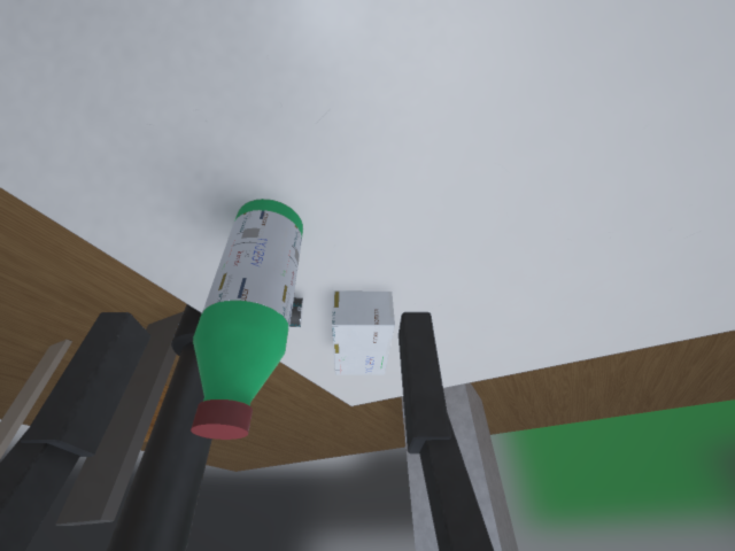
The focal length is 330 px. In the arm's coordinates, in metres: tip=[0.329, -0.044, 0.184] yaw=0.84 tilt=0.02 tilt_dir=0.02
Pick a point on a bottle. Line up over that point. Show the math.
Bottle: at (246, 316)
Going straight down, the gripper lands at: (309, 122)
Offset right in the picture ≈ -0.036 m
Offset up in the picture ≈ -0.065 m
Picture right, in the arm's axes = (cos(yaw), sin(yaw)) = (cos(0.84), sin(0.84)) = (0.667, 0.745)
Picture up, in the arm's axes = (-sin(yaw), cos(yaw)) = (-0.745, 0.667)
Move = offset right × picture right + offset up × picture up = -0.036 × (0.667, 0.745) + (-0.065) × (-0.745, 0.667) = (0.024, -0.070) m
New position = tip + move = (0.329, -0.044) + (0.024, -0.070) = (0.353, -0.114) m
Distance to move = √(0.024² + (-0.070)²) = 0.074 m
Lined up before the move (within 0.02 m)? 0.074 ≥ 0.02, so no
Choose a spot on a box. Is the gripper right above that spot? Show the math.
Box: at (362, 332)
Going straight down, the gripper lands at: (309, 122)
Offset right in the picture ≈ 0.035 m
Offset up in the picture ≈ -0.204 m
Picture right, in the arm's axes = (cos(yaw), sin(yaw)) = (cos(0.84), sin(0.84)) = (0.667, 0.745)
Picture up, in the arm's axes = (-sin(yaw), cos(yaw)) = (-0.745, 0.667)
Move = offset right × picture right + offset up × picture up = 0.035 × (0.667, 0.745) + (-0.204) × (-0.745, 0.667) = (0.175, -0.110) m
New position = tip + move = (0.329, -0.044) + (0.175, -0.110) = (0.504, -0.154) m
Distance to move = √(0.175² + (-0.110)²) = 0.207 m
Lined up (within 0.02 m)? 0.207 ≥ 0.02, so no
